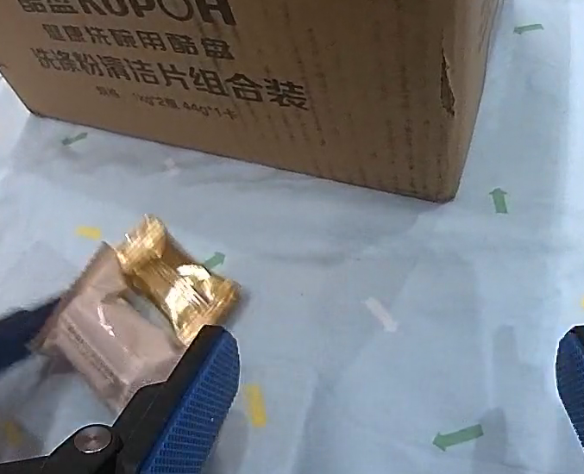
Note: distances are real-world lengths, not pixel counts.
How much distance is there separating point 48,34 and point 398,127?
14.4 cm

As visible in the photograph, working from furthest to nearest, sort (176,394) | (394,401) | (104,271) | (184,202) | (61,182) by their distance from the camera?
(61,182), (184,202), (104,271), (394,401), (176,394)

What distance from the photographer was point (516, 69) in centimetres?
21.4

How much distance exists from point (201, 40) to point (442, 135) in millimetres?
80

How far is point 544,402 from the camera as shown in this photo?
151 millimetres

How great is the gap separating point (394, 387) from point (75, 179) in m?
0.17

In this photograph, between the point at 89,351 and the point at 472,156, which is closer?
the point at 89,351

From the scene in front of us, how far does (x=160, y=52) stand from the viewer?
0.17 meters

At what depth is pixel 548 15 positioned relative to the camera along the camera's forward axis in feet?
0.74

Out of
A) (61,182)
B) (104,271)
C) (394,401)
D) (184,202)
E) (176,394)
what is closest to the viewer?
(176,394)

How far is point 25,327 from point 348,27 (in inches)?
5.88

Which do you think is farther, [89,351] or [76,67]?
[76,67]

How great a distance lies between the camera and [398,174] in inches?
7.18

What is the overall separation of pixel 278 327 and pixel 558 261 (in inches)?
4.02

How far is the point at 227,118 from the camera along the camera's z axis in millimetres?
193

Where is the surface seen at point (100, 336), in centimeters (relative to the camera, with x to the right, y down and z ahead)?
(-6.7, 3.5, 17.4)

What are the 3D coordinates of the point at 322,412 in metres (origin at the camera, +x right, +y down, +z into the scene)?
(0.008, 0.058, 0.170)

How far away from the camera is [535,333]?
163mm

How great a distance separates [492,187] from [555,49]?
8.7cm

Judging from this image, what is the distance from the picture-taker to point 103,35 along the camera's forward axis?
17.4cm

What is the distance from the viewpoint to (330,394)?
0.564 ft

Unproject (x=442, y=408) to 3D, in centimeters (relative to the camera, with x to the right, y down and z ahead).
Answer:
(4.6, 5.6, 16.0)

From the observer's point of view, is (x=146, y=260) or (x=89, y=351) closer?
(x=89, y=351)
